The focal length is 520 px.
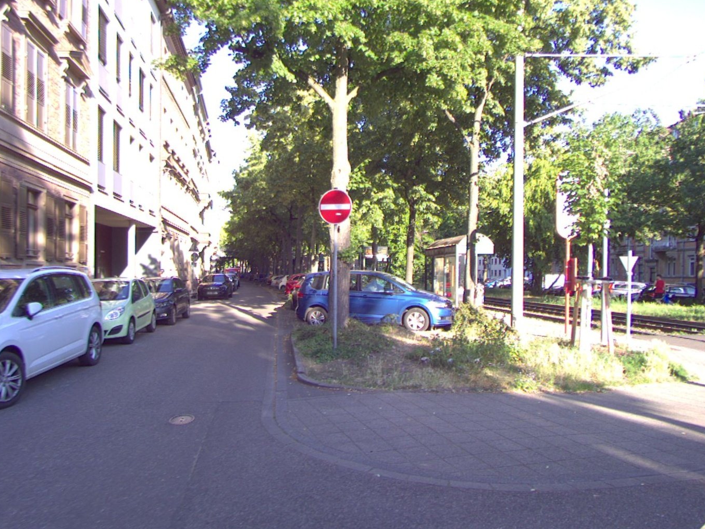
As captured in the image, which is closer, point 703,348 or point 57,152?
point 703,348

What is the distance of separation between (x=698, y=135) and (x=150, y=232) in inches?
1210

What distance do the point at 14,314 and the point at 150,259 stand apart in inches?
981

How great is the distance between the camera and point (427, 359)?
841 cm

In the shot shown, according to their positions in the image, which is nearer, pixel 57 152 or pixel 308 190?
pixel 57 152

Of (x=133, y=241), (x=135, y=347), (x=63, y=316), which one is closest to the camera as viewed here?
(x=63, y=316)

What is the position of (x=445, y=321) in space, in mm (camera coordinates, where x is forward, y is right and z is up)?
(13649, 2367, -1415)

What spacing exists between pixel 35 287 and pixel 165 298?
27.3 feet

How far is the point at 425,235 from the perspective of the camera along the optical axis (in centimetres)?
6267

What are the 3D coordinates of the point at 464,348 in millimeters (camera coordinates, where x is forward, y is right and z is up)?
(7974, 1657, -1224)

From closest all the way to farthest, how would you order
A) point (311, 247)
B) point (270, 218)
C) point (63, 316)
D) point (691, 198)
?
point (63, 316)
point (311, 247)
point (691, 198)
point (270, 218)

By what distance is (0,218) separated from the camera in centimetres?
1239

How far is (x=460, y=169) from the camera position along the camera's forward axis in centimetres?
2134

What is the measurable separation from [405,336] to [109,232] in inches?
945

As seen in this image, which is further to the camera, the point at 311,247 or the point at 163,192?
the point at 163,192

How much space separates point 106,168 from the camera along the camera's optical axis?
20765 mm

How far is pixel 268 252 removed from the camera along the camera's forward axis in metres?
70.8

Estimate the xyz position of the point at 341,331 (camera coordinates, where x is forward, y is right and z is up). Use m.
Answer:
(10.06, -0.24, -1.25)

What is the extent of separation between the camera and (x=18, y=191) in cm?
1327

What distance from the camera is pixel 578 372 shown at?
8.11 metres

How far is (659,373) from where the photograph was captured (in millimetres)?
8361

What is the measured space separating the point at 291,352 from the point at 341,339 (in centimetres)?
117

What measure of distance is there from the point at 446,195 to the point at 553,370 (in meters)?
14.5
